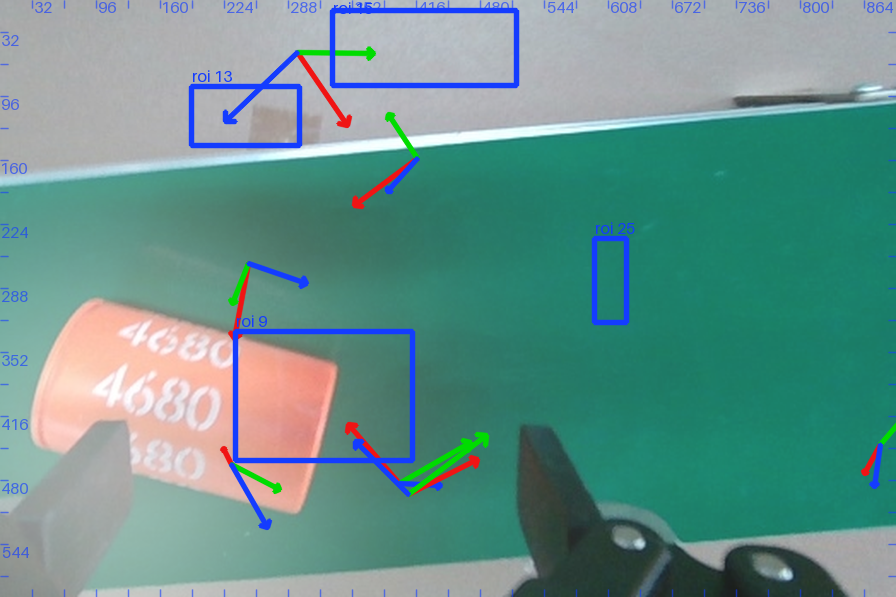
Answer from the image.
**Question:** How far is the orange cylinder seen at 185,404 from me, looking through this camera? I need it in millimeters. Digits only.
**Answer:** 191

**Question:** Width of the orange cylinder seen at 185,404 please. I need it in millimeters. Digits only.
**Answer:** 46

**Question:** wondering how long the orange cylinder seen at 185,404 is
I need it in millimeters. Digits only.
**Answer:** 84

